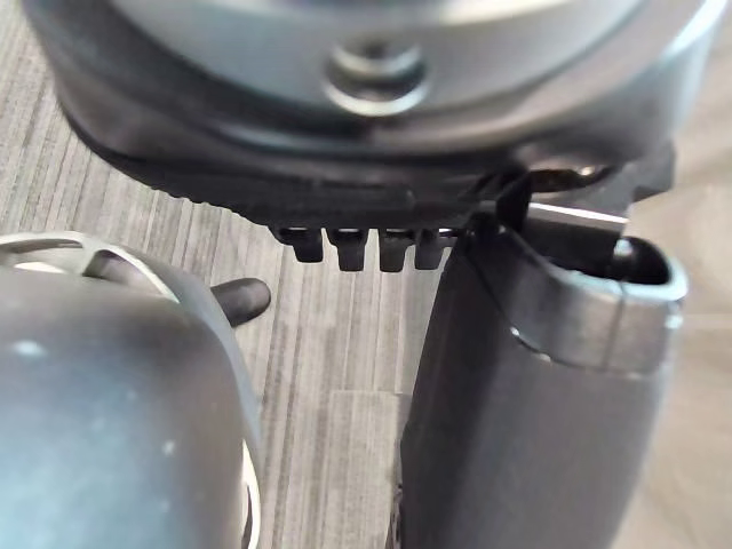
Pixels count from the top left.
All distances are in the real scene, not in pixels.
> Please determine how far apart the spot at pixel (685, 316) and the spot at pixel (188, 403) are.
about 33.5 cm
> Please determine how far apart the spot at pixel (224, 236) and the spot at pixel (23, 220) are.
about 26.2 cm
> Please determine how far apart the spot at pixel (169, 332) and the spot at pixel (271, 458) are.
about 54.3 cm
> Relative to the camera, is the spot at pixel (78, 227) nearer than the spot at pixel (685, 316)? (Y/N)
N
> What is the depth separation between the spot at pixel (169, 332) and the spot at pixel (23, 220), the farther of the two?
about 37.9 cm
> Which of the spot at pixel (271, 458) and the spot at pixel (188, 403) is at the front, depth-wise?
the spot at pixel (188, 403)
